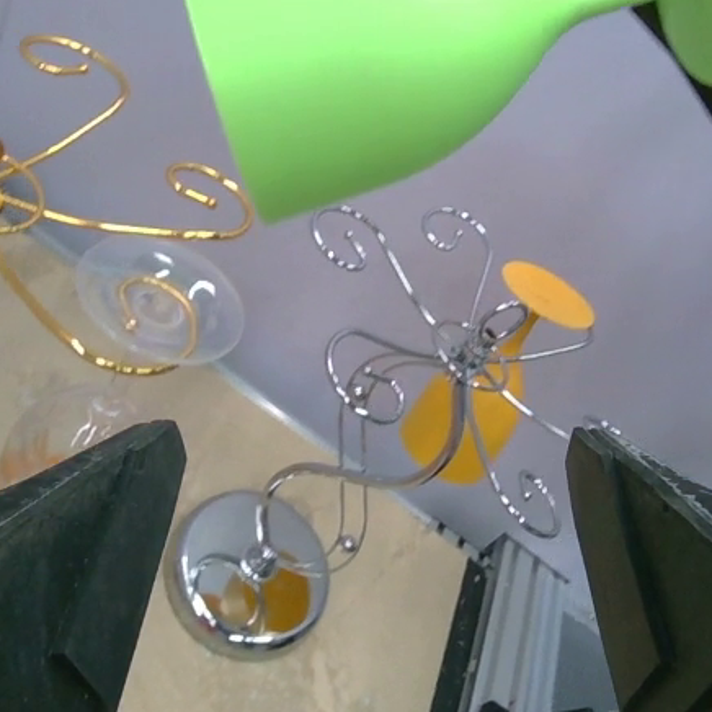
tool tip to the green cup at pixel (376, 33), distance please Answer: 10.8 cm.
